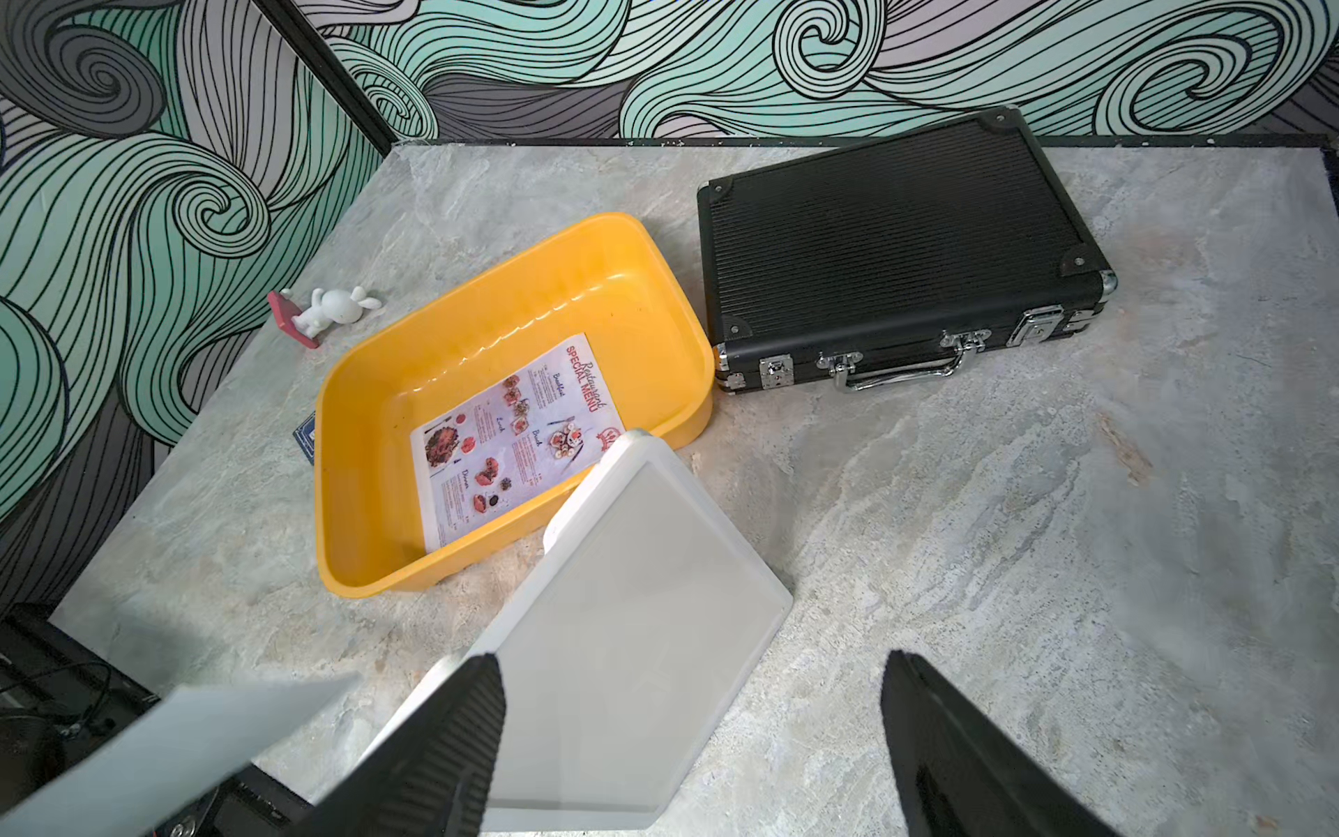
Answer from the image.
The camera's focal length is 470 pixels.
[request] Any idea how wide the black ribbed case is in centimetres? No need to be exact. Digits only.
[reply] 29
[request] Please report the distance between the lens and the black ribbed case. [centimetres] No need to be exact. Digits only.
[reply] 39
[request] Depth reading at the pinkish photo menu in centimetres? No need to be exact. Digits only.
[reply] 46
